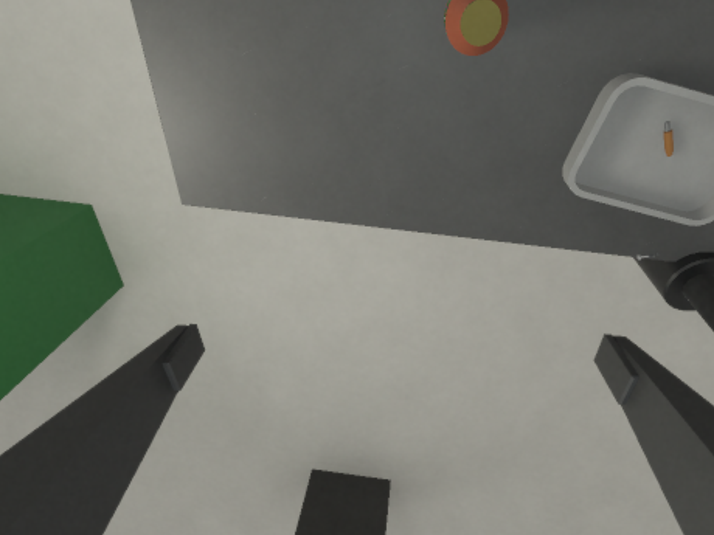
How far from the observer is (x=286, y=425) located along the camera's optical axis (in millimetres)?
2457

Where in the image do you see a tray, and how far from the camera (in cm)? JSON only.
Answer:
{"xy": [694, 163], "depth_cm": 45.1}

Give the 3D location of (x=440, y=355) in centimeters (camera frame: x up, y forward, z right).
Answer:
(-44.6, 192.7, 41.6)

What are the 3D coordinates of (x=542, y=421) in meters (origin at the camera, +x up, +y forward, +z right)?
(-0.852, 2.075, 1.024)

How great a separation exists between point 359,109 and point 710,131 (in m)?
0.40

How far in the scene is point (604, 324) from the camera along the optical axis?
5.478 feet

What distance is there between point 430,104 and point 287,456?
269.5 cm

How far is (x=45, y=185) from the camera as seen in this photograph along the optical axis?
175.0cm

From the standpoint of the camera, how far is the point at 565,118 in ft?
1.49

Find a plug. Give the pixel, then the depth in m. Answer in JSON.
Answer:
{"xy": [668, 138], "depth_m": 0.435}

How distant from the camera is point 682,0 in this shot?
1.252ft

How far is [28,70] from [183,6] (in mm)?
1443

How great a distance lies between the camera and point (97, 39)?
1.40 meters

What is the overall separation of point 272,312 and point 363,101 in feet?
5.16

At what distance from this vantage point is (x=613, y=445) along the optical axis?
2.10 m

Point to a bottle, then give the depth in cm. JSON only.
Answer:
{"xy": [475, 17], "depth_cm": 30.8}

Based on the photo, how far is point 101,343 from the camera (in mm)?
2274
